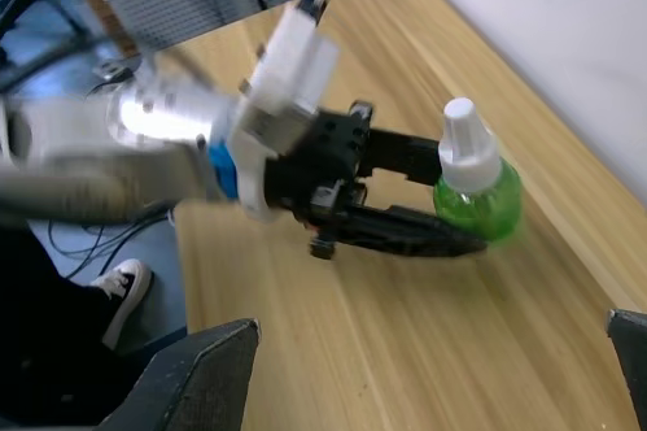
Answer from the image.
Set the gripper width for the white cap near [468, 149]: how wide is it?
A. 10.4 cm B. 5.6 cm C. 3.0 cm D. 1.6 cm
C.

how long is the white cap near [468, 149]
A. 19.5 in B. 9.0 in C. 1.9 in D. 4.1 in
C.

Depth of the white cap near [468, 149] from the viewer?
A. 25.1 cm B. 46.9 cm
A.

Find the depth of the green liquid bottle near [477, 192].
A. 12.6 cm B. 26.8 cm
B.

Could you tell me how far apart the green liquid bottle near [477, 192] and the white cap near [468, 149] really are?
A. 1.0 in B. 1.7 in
A.

